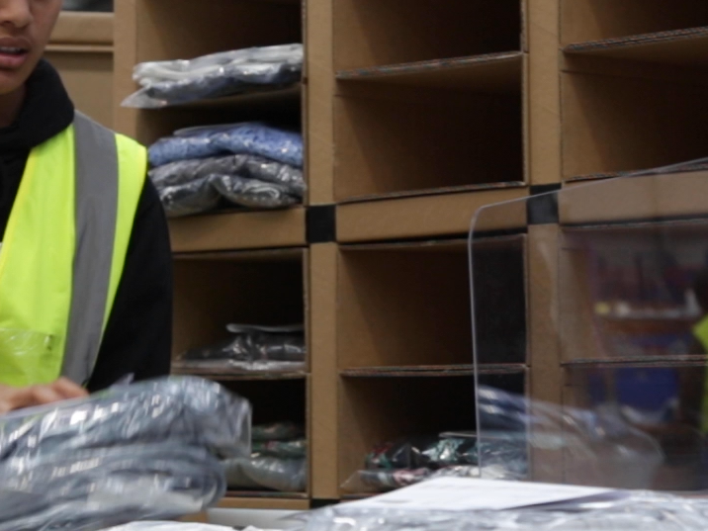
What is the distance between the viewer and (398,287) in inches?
127

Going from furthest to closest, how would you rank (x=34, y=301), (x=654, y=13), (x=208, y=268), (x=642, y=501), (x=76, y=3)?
(x=76, y=3) → (x=208, y=268) → (x=654, y=13) → (x=34, y=301) → (x=642, y=501)

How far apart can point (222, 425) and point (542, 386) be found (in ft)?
2.36

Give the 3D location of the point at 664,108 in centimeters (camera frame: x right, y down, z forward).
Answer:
(52, -26, 302)

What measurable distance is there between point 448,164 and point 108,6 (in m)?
8.46

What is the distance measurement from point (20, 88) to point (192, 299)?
162cm

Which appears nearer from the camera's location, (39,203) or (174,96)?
(39,203)

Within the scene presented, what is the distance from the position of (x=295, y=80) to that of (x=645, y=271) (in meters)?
1.30

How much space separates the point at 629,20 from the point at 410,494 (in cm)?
177

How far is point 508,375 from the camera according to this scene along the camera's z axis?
2367mm

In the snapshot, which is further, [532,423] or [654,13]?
[654,13]

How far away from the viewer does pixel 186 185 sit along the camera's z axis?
3.32 metres

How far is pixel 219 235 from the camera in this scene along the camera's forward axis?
332 cm

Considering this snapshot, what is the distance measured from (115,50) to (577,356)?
63.2 inches

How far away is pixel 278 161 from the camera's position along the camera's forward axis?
3.25 meters

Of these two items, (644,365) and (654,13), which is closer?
(644,365)

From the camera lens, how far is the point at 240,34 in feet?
11.9

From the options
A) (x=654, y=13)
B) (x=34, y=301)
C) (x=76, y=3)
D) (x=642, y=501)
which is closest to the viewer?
(x=642, y=501)

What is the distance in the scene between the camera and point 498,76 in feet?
10.4

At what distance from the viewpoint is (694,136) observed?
310 centimetres

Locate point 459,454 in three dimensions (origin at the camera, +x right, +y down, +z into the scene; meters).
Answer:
(0.18, 0.32, 3.07)

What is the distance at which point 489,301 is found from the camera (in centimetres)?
243

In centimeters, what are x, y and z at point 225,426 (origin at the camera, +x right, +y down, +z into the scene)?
(-11, 14, 163)
